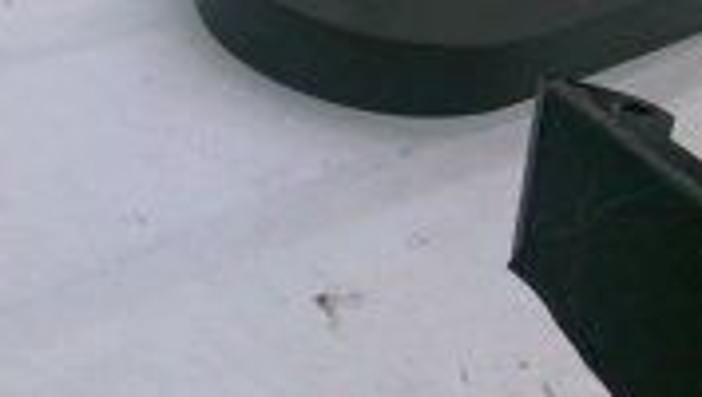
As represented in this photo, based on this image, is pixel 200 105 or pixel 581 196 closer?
pixel 581 196

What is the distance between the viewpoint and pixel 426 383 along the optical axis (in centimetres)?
22.5

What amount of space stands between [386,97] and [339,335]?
0.339 feet

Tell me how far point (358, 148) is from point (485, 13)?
0.121 metres

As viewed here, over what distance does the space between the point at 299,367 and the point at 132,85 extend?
127 millimetres

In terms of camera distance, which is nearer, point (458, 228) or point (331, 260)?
point (331, 260)

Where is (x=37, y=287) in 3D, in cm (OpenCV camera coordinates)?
(-8.2, 2.4, 21.8)

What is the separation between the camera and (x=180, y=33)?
1.064 ft

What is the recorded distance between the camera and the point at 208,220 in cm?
25.2

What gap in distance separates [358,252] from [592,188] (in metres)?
0.152

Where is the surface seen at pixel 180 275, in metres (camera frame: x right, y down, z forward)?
(-0.047, 0.021, 0.233)

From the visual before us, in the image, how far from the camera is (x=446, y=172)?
291mm

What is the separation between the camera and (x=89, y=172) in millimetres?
256

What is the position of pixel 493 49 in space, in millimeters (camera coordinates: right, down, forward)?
(47, -51, 302)

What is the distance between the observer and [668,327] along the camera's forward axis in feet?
0.303

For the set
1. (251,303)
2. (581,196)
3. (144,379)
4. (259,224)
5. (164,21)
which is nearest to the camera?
(581,196)

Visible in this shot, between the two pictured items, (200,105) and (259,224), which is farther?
(200,105)

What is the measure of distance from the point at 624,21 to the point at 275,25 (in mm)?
134

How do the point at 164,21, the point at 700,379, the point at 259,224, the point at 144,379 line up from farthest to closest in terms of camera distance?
the point at 164,21 > the point at 259,224 > the point at 144,379 > the point at 700,379

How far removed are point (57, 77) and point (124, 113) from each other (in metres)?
0.031

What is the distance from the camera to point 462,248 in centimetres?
26.5

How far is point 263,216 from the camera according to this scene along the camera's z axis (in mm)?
258

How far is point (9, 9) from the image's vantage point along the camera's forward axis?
315mm
